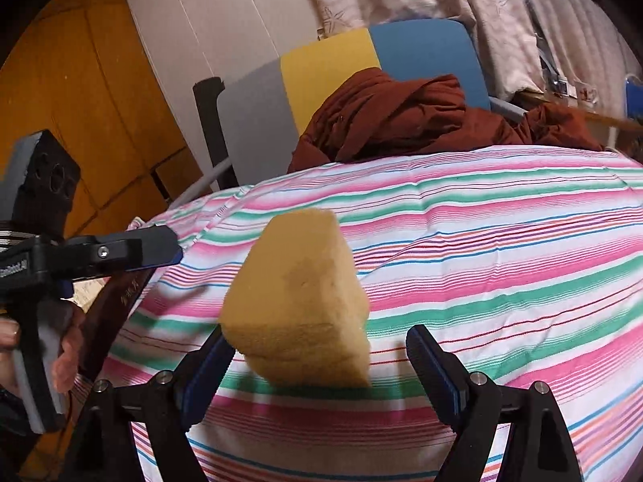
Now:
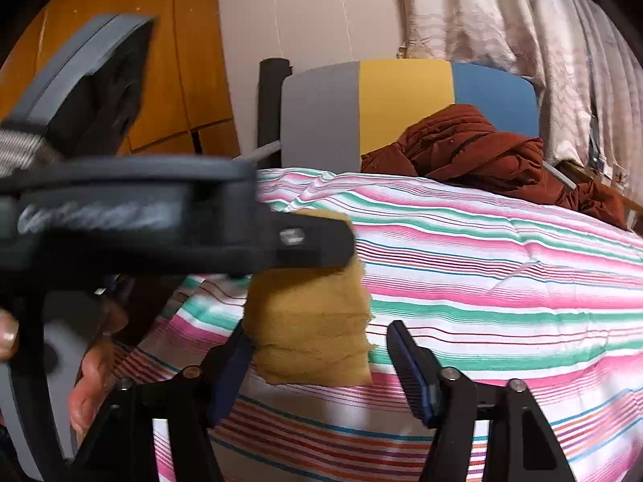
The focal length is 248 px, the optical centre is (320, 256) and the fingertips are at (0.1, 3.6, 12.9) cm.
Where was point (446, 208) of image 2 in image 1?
[335, 195]
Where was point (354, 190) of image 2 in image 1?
[246, 206]
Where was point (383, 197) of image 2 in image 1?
[272, 205]
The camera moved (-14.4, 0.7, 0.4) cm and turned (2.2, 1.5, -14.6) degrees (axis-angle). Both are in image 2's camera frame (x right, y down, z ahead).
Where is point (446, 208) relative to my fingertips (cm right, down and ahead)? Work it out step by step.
In image 1: (335, 195)
Lens distortion: too large to triangulate
Estimated depth ≈ 29.9 cm
Right of the camera ≈ 17.0 cm
Down from the camera ≈ -6.5 cm
From the fingertips = (right, down, depth) - fingertips = (17.0, -6.5, 29.9) - (0.1, 3.6, 12.9) = (16.9, -10.1, 17.0) cm
If I closed now, would that point be between the fingertips? no
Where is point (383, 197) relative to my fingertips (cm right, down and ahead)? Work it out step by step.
In image 1: (272, 205)
Lens distortion: small
With the camera's turn undone = (272, 205) rotated by (-2.2, -1.5, 14.6) degrees = (279, 203)
Parallax in x = 279 - 383 = -104 px
Pixels from centre = 279 - 320 = -41 px
Depth = (focal length * move right - pixels from centre * move ahead) / parallax = (248 * (-14.4) - (-41) * 0.4) / (-104) = (-3571.2 - (-16.4)) / (-104) = -3554.8 / (-104) = 34.2 cm
Right of the camera ≈ 8.9 cm
Down from the camera ≈ -8.5 cm
From the fingertips = (right, down, depth) - fingertips = (8.9, -8.5, 34.2) - (0.1, 3.6, 12.9) = (8.8, -12.1, 21.3) cm
If I closed now, would that point be between the fingertips? no
